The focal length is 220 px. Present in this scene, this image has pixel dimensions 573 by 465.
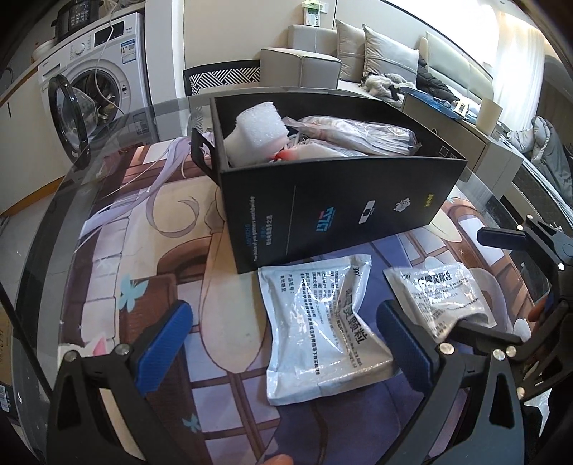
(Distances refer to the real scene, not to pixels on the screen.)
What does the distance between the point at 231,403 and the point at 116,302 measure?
0.316 feet

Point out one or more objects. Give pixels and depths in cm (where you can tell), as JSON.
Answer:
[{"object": "low cabinet", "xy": [465, 132]}, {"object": "black cardboard box", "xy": [333, 200], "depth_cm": 10.8}, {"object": "anime-print mat", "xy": [150, 258], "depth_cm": 13.3}, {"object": "washing machine", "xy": [97, 82]}, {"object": "larger pouch", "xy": [318, 333], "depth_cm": 10.3}]

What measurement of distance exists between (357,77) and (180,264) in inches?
60.33

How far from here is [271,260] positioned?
5.23 inches

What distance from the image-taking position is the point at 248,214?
0.320ft

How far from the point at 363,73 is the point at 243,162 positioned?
4.928 ft

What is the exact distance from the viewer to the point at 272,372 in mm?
91

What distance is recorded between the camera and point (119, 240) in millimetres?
140

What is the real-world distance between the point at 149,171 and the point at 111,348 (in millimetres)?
182

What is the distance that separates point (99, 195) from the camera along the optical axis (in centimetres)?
17.2

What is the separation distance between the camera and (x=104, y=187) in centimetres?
18.0

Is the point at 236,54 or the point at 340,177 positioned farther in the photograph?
the point at 236,54

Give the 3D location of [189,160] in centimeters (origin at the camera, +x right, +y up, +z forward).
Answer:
(-10.3, 8.3, 21.0)

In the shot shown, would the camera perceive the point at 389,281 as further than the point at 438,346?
Yes

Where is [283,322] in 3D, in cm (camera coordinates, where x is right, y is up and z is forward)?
(0.0, -4.4, 10.7)

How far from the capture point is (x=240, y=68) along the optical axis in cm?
114.4

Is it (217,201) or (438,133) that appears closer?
(217,201)

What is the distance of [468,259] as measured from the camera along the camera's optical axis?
15.1 centimetres
